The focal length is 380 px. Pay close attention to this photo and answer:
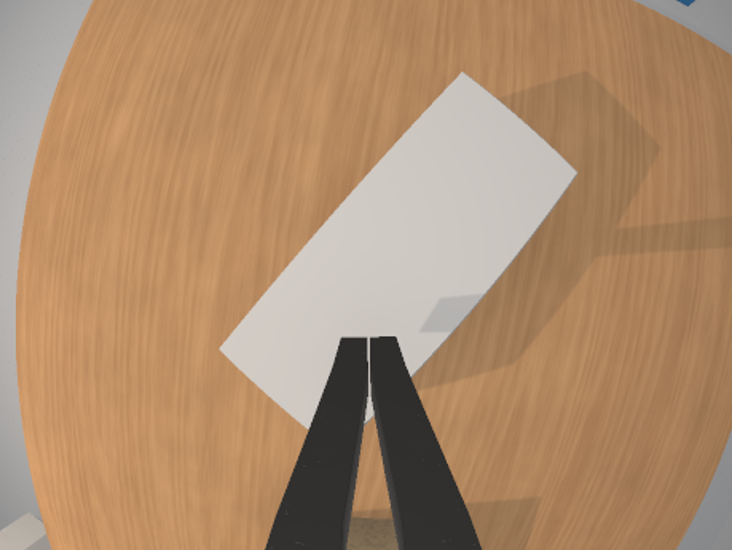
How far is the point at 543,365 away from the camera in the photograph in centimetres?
21.1

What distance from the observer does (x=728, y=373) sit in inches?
7.98

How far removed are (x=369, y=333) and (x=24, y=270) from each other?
305 millimetres

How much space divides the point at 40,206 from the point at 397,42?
309 millimetres

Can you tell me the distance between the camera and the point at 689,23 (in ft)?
2.954

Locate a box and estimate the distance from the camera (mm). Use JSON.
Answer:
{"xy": [405, 247], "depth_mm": 153}

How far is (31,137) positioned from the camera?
105.6 centimetres

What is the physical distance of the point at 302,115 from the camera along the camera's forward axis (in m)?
0.213

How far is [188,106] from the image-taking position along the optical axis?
217mm

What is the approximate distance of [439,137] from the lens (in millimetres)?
151

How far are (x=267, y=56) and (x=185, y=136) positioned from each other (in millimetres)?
76

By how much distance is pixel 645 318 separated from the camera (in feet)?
0.677

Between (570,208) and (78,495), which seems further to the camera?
(78,495)

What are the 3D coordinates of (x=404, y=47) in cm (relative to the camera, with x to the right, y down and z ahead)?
(2.5, -14.5, 20.8)

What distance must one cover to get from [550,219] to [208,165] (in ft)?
0.711

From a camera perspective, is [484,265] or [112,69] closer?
[484,265]

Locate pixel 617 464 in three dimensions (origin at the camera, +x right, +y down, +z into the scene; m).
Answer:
(0.185, 0.144, 0.210)
